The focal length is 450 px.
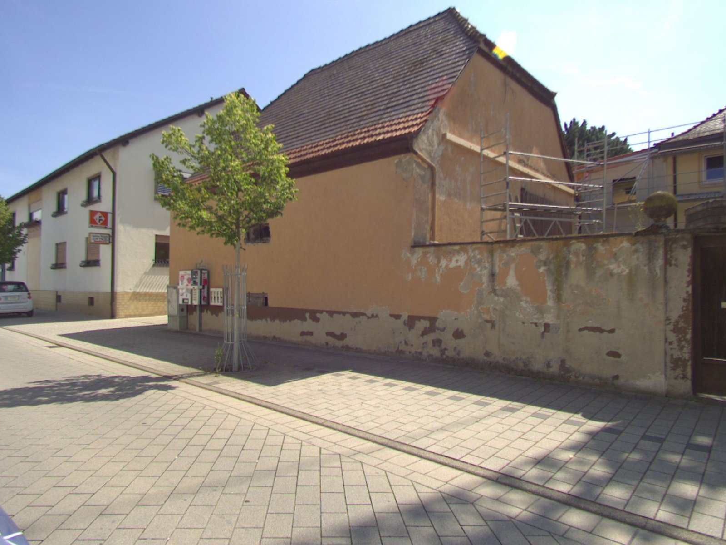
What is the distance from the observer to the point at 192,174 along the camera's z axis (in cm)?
2036

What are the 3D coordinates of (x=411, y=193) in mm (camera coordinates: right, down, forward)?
(922, -1480, 8757)

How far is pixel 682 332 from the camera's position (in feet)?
20.0

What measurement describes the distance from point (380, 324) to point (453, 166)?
3.65m

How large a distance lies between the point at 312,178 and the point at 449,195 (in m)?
3.16

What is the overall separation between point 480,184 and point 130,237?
47.9ft

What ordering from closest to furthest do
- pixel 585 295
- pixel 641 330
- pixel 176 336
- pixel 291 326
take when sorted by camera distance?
pixel 641 330, pixel 585 295, pixel 291 326, pixel 176 336

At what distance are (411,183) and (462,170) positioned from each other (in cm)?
187

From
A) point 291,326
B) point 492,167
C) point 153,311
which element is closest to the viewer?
point 492,167

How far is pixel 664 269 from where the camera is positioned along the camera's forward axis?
20.2 feet

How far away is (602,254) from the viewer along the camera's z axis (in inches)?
260

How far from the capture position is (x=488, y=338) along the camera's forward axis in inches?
301

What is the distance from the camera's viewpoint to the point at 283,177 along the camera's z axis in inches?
306

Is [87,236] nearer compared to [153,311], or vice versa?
[153,311]

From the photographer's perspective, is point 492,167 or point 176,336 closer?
point 492,167

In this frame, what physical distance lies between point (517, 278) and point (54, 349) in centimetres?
1011

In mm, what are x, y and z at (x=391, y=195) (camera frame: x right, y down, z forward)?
(554, -1477, 9012)

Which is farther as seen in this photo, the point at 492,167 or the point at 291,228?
the point at 291,228

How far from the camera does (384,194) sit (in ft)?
30.1

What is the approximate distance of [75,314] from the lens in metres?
19.7

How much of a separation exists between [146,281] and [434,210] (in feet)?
47.5

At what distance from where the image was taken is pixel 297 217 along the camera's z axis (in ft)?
35.2

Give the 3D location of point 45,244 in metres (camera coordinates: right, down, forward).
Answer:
(-18.10, -1.54, 24.73)
